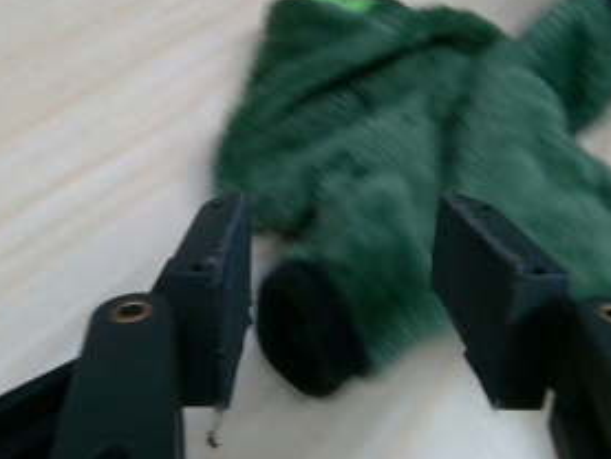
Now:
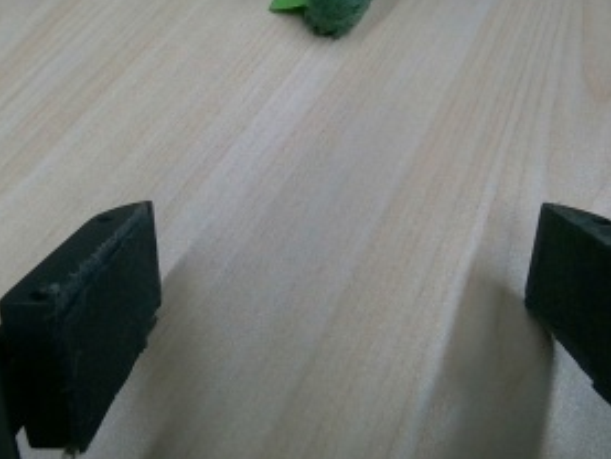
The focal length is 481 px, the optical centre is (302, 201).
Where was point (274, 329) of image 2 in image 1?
out of view
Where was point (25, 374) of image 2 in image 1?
on the gripper
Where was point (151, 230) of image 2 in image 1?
on the gripper
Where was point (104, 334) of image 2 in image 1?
on the gripper
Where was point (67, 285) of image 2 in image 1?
on the gripper
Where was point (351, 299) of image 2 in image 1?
out of view
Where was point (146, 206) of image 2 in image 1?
on the gripper
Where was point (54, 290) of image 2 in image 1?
on the gripper
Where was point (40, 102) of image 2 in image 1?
out of view
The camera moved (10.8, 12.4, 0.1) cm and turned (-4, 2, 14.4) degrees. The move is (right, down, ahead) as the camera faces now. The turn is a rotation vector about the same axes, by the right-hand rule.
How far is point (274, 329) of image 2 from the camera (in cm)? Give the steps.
In image 1: out of view, so can't triangulate
Estimated depth ≈ 10.2 cm
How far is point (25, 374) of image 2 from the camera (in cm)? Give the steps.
In image 1: it moves with the camera, so can't triangulate
Estimated depth ≈ 6.0 cm
